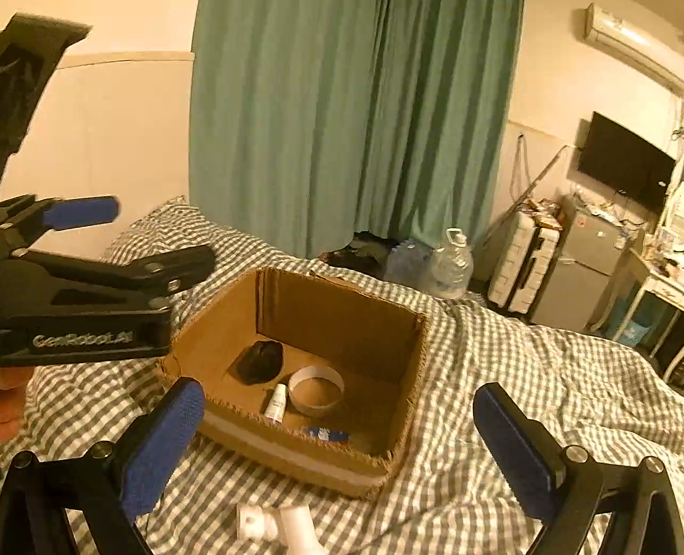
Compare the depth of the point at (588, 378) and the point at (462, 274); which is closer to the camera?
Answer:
The point at (588, 378), I think.
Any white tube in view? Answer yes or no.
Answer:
Yes
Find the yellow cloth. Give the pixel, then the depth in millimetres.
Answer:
I'd need a view that shows the yellow cloth, and this one doesn't.
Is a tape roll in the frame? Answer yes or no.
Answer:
Yes
